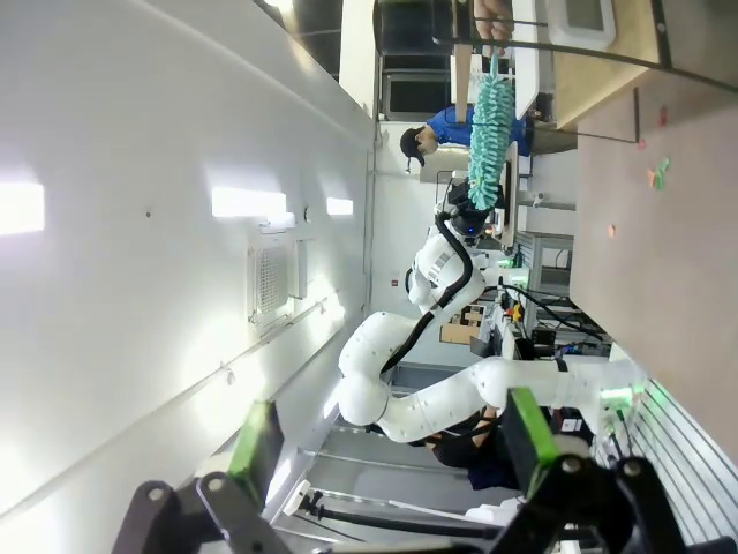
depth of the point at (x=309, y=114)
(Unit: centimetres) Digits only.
370.2

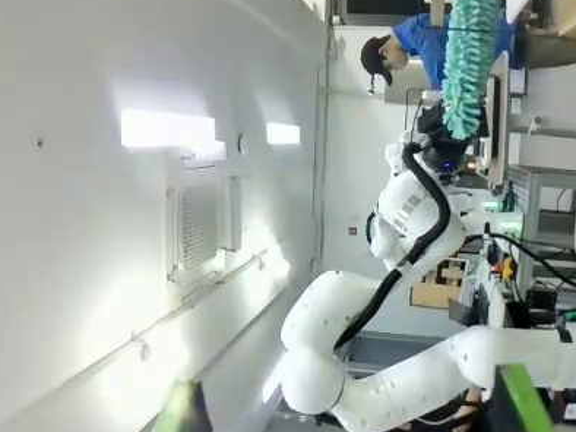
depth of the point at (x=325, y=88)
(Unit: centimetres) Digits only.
606.7

